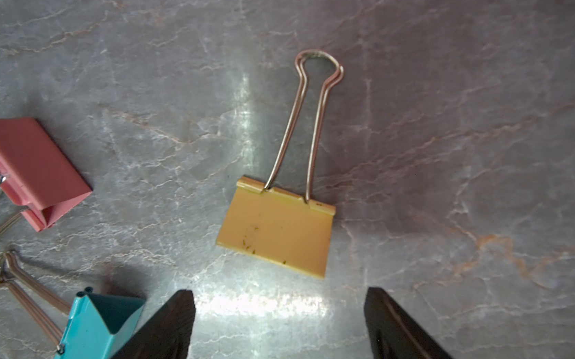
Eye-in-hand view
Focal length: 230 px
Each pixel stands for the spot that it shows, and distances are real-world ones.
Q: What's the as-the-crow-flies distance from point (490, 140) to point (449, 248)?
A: 53 mm
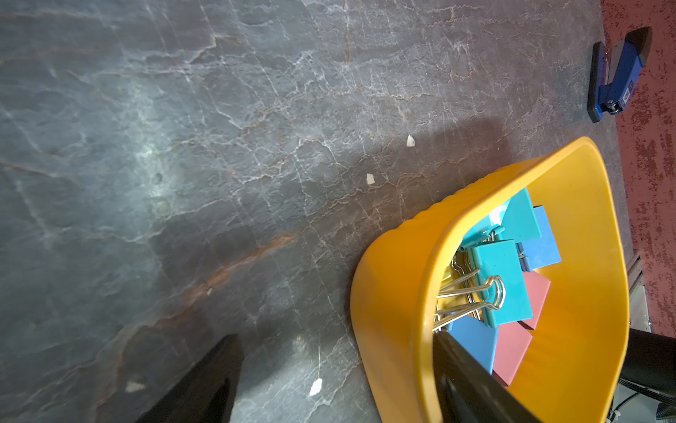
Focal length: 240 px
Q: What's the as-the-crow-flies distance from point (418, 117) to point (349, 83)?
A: 65 mm
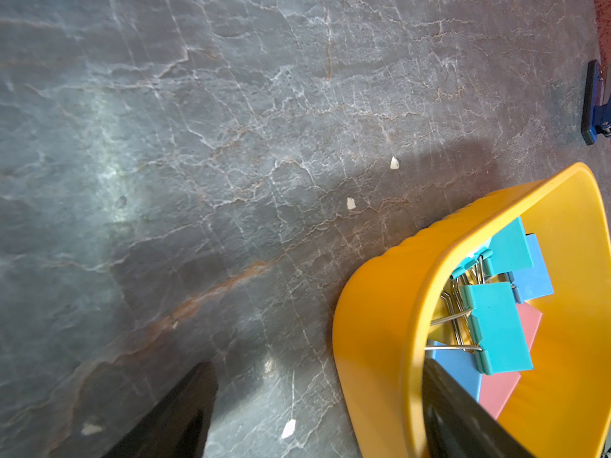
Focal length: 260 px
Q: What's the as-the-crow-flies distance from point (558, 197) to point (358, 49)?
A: 194 mm
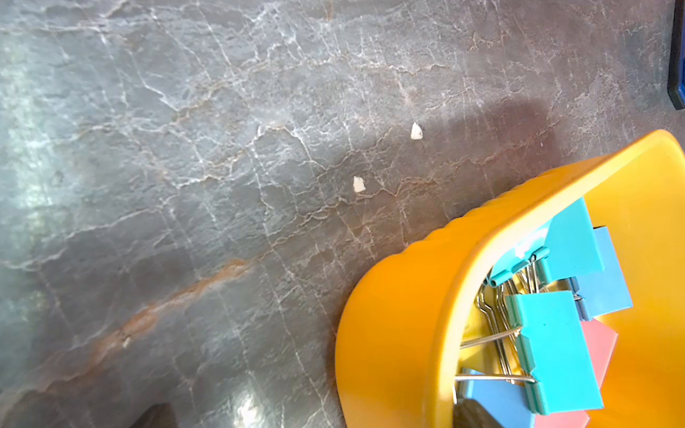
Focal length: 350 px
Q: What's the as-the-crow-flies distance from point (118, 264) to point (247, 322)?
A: 47 mm
